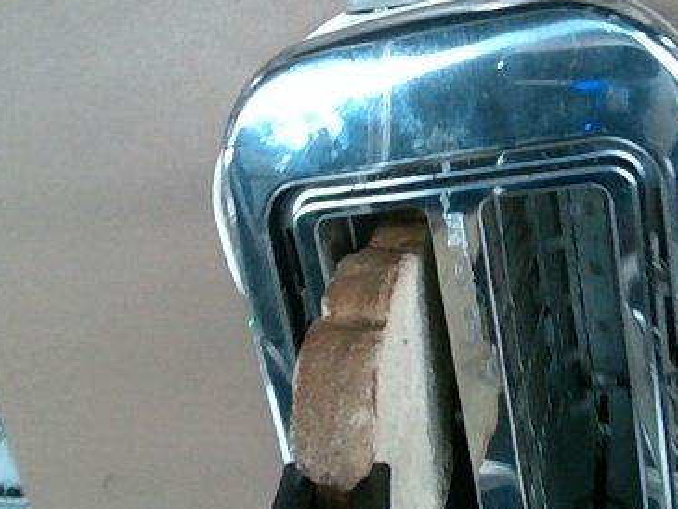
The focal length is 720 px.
Prompt: Is pixel (x=619, y=452) more in the foreground than pixel (x=311, y=149)?
Response: no

Prompt: Measure how far pixel (x=522, y=25) and pixel (x=604, y=116) are from each other. Measure in centimetres. Digits only.
Response: 3

Prompt: Is pixel (x=675, y=234) less than 8 cm from the camera?
Response: no

Prompt: Find the real distance, not the image one, between pixel (x=664, y=372) and pixel (x=619, y=452). Measure in centimetres. Digits only.
Response: 7

Prompt: Between pixel (x=311, y=149) and pixel (x=325, y=344), what's the distance (centimetres)? Digits only.
Response: 7

Prompt: Give the depth of pixel (x=325, y=344) relative to the camera. Measure in centimetres. Digits only.
Response: 16

